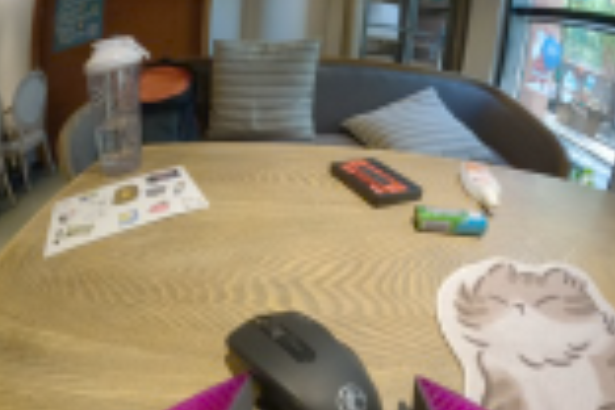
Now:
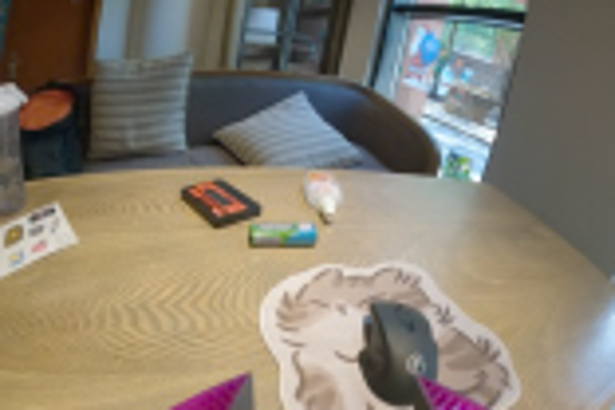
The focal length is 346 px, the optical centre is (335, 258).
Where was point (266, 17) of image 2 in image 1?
[386, 12]
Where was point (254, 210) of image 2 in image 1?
[415, 192]
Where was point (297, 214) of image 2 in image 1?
[459, 203]
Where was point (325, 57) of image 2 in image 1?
[447, 55]
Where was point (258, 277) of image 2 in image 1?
[429, 264]
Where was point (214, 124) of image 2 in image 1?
[343, 112]
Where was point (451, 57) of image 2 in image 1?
[570, 63]
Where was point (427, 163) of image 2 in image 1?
[558, 169]
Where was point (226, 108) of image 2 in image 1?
[355, 97]
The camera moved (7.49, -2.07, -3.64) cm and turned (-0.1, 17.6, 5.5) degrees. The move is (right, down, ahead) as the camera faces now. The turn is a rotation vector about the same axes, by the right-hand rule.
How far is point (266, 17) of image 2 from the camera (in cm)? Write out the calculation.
In image 1: (386, 12)
Lens distortion: too large to triangulate
Estimated depth ≈ 184.9 cm
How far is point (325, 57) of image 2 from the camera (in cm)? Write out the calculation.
In image 1: (447, 55)
Lens distortion: too large to triangulate
Estimated depth ≈ 234.1 cm
